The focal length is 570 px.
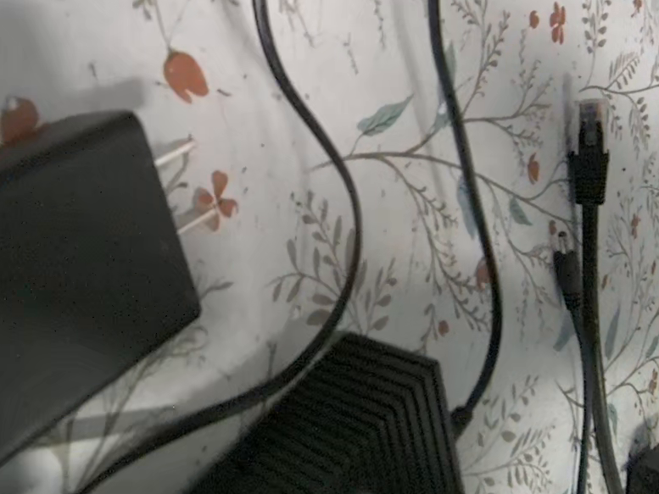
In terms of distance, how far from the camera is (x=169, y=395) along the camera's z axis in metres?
0.120

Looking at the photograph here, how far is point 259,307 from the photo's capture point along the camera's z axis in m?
0.139

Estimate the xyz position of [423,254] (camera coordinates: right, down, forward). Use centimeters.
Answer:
(2.8, 0.2, 19.4)

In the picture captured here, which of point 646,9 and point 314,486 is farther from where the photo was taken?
point 646,9

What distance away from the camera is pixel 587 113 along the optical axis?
0.268 meters

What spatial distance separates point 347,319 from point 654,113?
0.952ft

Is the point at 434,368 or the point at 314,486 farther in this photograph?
the point at 434,368

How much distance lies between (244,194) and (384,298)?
2.50 inches

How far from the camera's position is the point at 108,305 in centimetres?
8.0

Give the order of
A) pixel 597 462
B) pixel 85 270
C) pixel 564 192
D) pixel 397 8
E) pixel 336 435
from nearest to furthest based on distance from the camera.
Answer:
pixel 85 270
pixel 336 435
pixel 397 8
pixel 564 192
pixel 597 462

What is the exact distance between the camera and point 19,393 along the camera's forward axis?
0.071 meters

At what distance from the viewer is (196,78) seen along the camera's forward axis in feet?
0.385

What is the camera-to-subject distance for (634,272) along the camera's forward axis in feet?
1.202

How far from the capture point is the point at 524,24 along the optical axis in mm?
236

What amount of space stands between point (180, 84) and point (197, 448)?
0.075 metres

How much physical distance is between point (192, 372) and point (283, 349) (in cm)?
2.8

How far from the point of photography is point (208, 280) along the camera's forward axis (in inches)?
4.93

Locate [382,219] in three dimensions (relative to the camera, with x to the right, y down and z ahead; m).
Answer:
(0.013, -0.008, 0.174)

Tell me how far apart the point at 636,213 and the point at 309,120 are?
0.273 meters

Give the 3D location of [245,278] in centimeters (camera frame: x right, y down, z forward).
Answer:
(-2.1, 0.7, 13.4)

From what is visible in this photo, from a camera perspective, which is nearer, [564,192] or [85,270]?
[85,270]

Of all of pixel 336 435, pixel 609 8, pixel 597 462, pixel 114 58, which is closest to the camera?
pixel 114 58

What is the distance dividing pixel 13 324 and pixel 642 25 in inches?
14.45
